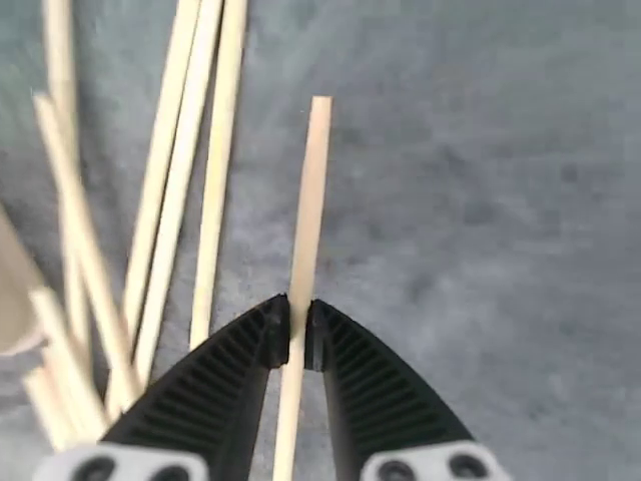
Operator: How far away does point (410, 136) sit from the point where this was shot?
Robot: 12.8 centimetres
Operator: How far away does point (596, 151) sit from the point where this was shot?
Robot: 12.5 centimetres
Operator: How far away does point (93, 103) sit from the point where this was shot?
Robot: 13.3 centimetres
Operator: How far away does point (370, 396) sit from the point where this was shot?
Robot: 9.4 centimetres
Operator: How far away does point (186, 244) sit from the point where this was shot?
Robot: 14.6 centimetres
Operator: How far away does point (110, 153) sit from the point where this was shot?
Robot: 13.8 centimetres
